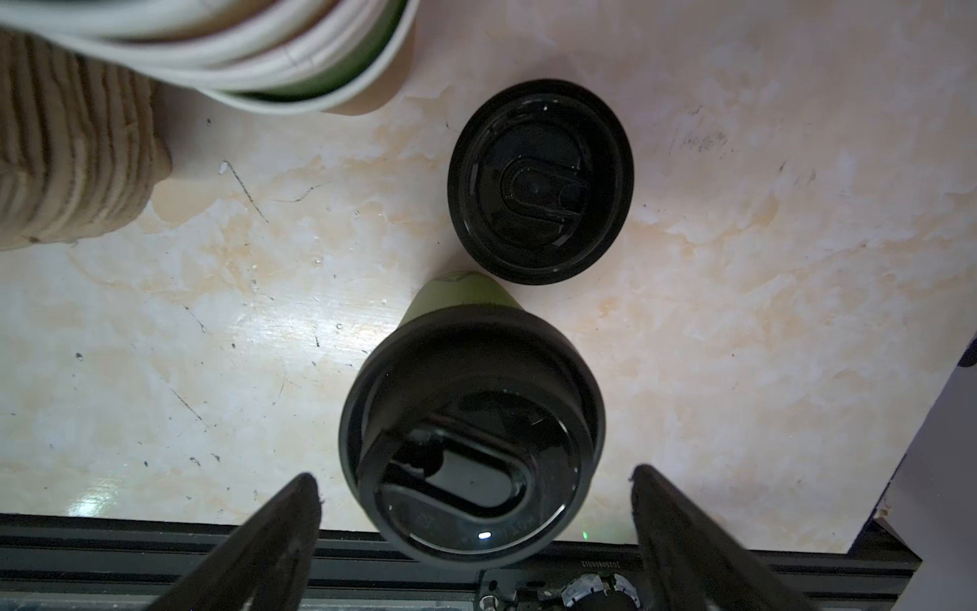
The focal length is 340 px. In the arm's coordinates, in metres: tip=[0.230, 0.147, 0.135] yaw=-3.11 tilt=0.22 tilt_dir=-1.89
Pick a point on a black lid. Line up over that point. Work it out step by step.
Black lid: at (541, 172)
Going straight down, the gripper lands at: (476, 470)
Gap right in the image ≈ 0.040 m
Gap up in the image ≈ 0.086 m
Image right, in the arm's axes = (cos(yaw), sin(yaw)) = (cos(-3.11), sin(-3.11)) = (-1.000, -0.032)
Image up, in the arm's axes = (-sin(yaw), cos(yaw)) = (0.032, -1.000)
Move = gap right × image right + gap up × image up = 0.040 × (-1.000, -0.032) + 0.086 × (0.032, -1.000) = (-0.037, -0.087) m
Target = tip + move = (0.230, 0.147) + (-0.037, -0.087) = (0.193, 0.060) m
Distance to move = √((-0.037)² + (-0.087)²) = 0.095 m
Lined up before the move (within 0.02 m)? 0.095 ≥ 0.02, so no
